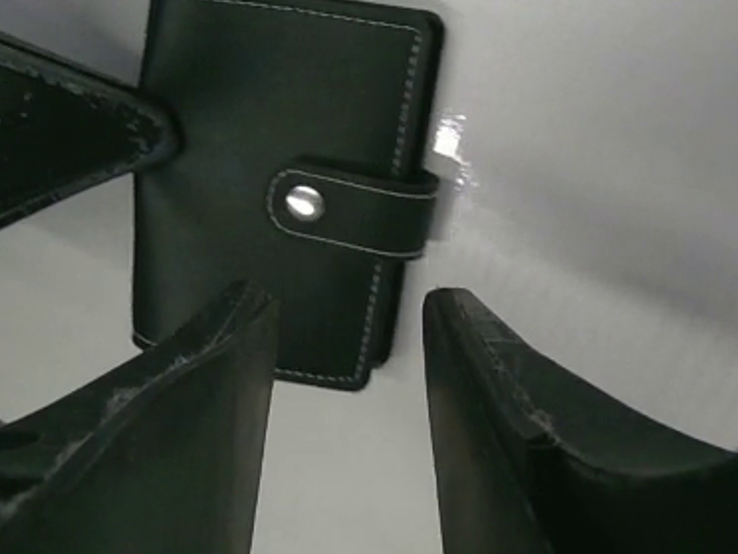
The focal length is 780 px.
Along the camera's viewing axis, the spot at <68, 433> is 2.9 inches out.
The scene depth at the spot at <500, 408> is 3.4 inches.
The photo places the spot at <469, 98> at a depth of 7.8 inches.
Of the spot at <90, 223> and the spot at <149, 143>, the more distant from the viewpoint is the spot at <90, 223>.
